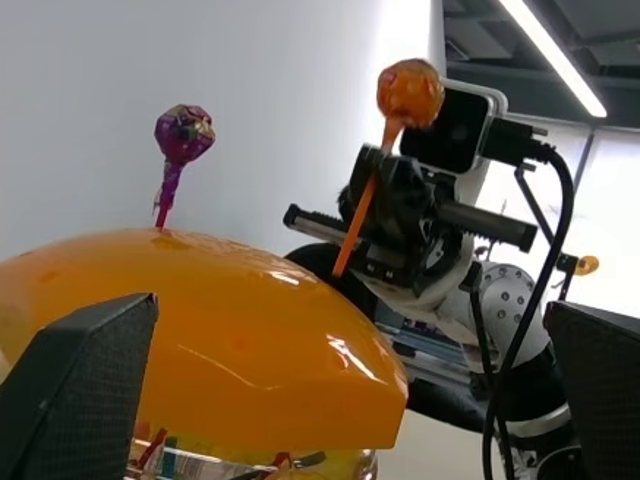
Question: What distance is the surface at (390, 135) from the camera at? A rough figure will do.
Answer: Looks like 243 millimeters.

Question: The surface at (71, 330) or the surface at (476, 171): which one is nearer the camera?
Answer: The surface at (71, 330) is closest.

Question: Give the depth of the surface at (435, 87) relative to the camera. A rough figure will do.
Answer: 230 millimeters.

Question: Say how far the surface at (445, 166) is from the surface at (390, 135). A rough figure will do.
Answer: It's about 53 millimeters.

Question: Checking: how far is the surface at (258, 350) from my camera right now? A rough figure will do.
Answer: The camera is 146 millimeters from the surface at (258, 350).

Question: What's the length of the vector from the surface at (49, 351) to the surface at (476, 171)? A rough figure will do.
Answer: 244 millimeters or so.

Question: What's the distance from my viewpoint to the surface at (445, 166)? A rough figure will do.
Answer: I'd say 285 millimeters.

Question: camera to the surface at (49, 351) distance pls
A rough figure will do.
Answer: Estimated at 69 millimeters.

